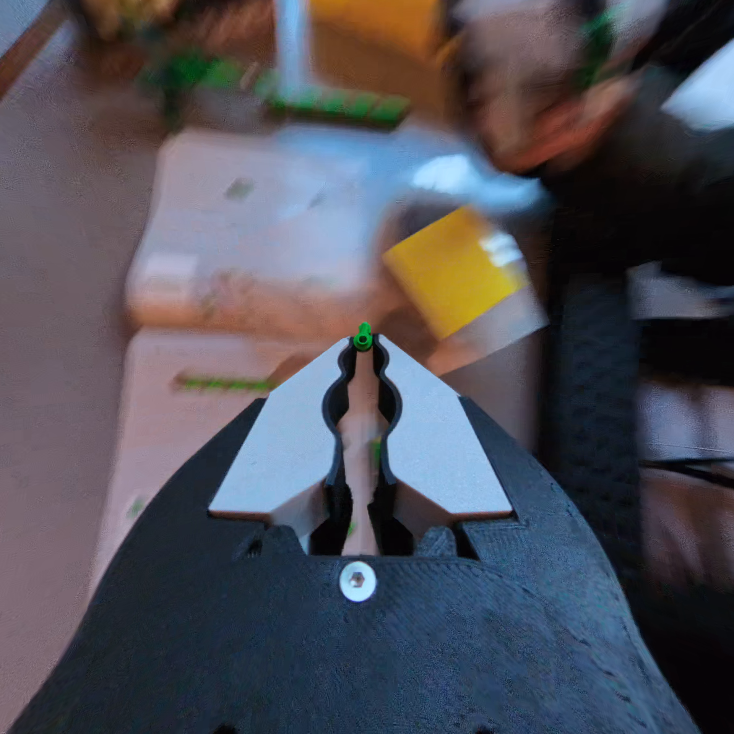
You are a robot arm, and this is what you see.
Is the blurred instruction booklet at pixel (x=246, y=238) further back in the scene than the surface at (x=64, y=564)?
Yep.
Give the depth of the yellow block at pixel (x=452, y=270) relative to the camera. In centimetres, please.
Around 23.4 cm.
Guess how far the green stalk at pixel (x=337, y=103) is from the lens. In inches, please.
Around 11.9 in.
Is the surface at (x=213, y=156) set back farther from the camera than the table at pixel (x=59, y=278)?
Yep.
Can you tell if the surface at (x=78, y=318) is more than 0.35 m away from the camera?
Nope.
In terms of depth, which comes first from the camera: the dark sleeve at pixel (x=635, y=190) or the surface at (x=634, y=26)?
The surface at (x=634, y=26).
